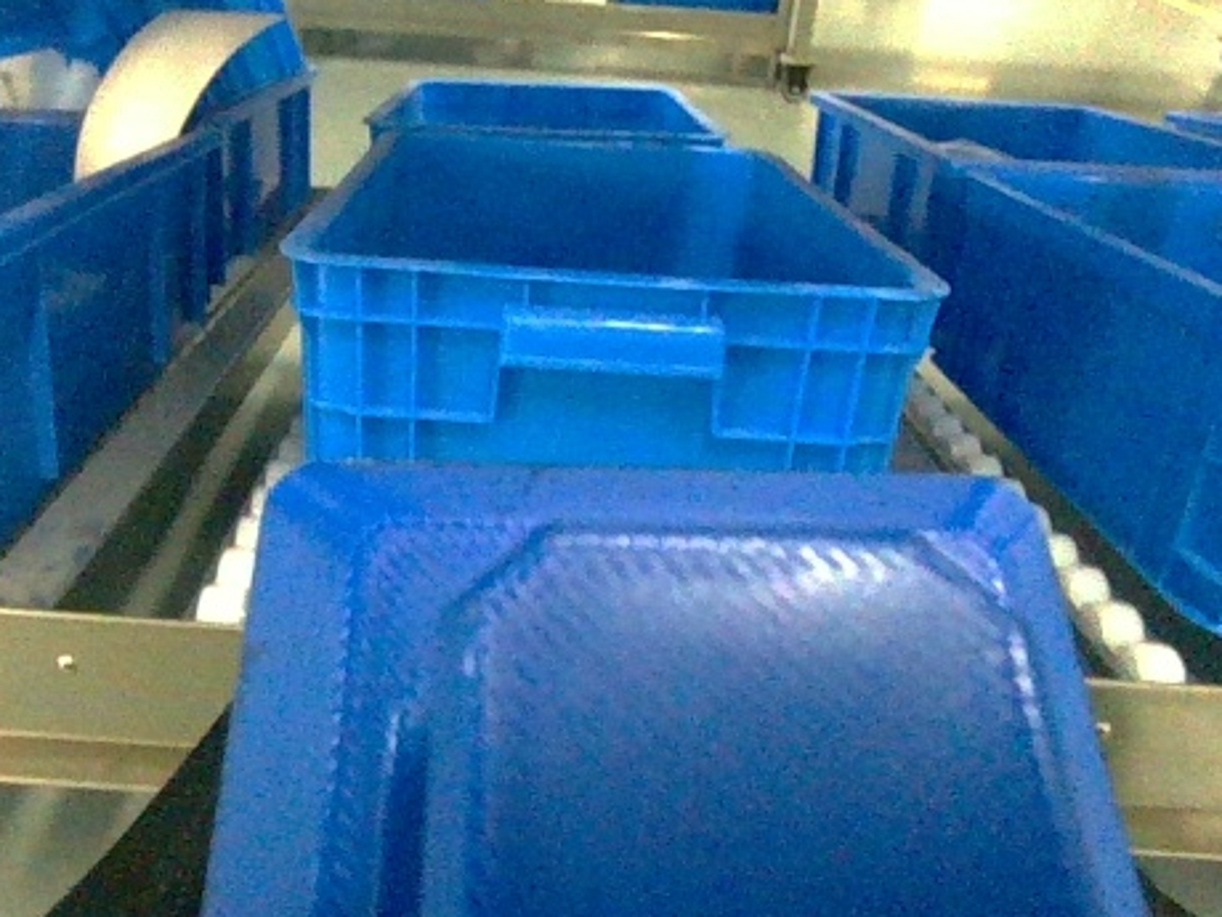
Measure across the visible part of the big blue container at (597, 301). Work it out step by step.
True size ≈ 29.7 cm
Opposite edges: (295, 294), (935, 309)
Size in pixels = √((935 - 295)² + (309 - 294)²) = 640 px
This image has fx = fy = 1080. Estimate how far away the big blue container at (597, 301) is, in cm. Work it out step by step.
Distance = focal length · true size / size in pixels = 1080 · 29.7 / 640 = 50.1 cm
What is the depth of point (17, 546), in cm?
51.9
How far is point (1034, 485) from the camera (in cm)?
74.3
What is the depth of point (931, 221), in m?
0.905
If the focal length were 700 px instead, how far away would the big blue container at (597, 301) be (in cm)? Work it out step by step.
Distance = focal length · true size / size in pixels = 700 · 29.7 / 640 = 32.5 cm
